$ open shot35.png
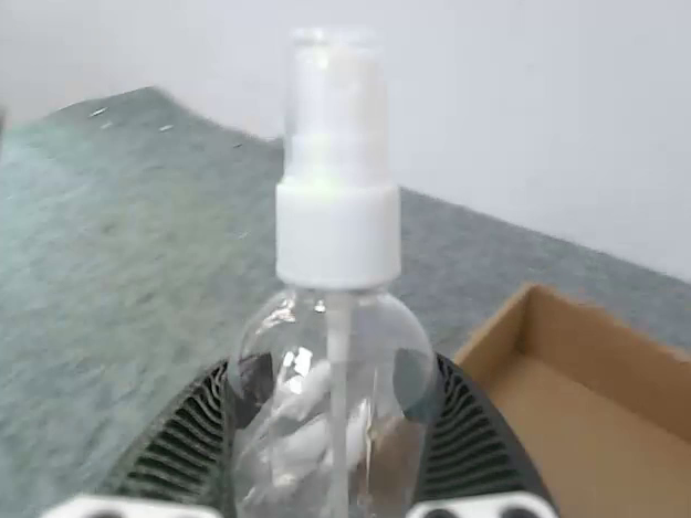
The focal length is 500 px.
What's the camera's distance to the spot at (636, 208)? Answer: About 17.7 in
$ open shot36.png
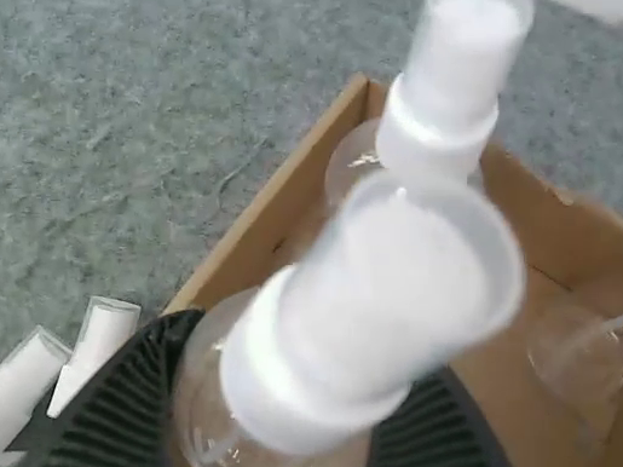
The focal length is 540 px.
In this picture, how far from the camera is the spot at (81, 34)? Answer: About 11.7 in
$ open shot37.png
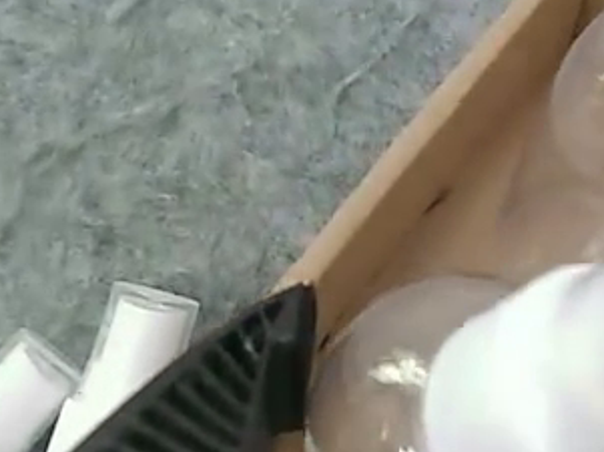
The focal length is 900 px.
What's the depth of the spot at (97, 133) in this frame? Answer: About 9.2 in
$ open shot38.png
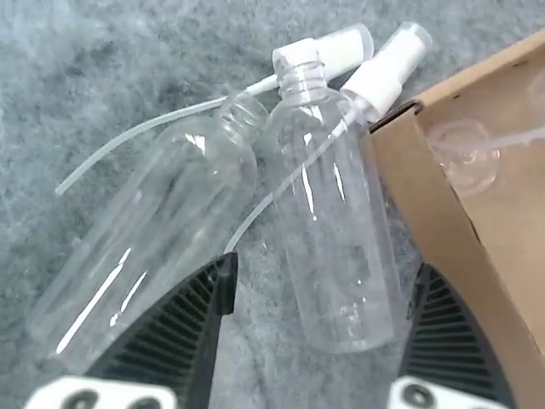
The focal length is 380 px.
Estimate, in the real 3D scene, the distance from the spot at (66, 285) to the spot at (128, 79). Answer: About 3.7 in
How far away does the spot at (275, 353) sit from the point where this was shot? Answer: About 7.0 in
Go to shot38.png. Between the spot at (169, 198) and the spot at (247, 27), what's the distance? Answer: About 3.5 in
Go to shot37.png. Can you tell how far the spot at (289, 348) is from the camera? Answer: About 4.8 in
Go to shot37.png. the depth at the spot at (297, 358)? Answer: About 4.9 in
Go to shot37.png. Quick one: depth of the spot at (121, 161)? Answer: About 9.1 in
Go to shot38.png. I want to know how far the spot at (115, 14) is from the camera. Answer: About 6.9 in
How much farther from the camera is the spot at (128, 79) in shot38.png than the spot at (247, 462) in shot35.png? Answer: 3.1 in
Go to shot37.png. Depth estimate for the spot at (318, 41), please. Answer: About 9.5 in
